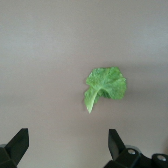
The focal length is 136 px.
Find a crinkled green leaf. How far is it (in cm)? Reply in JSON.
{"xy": [105, 85], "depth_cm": 44.3}
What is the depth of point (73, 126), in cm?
50.0
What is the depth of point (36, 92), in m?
0.476
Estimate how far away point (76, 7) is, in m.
0.414
